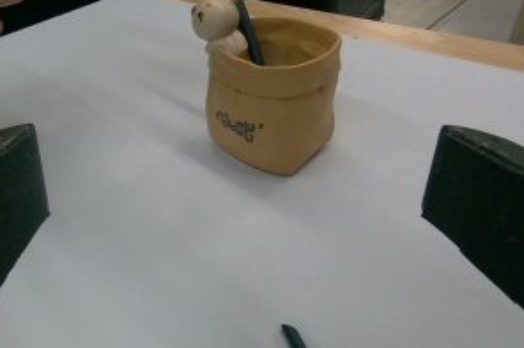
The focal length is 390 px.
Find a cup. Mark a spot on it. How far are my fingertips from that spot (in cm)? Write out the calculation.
Where the fingertips would meet: pixel (243, 172), depth ≈ 11.2 cm
Cup: pixel (273, 105), depth ≈ 21.1 cm
Forward = object depth - fingertip depth = 21.1 - 11.2 = 9.9 cm
Right of the fingertips ≈ 2.4 cm
Down from the fingertips ≈ -3.1 cm
Straight-line distance = √(forward² + right² + down²) = √(9.9² + 2.4² + (-3.1)²) = 10.6 cm
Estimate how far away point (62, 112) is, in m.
0.340
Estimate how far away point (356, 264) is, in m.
0.188
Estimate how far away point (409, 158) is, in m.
0.243
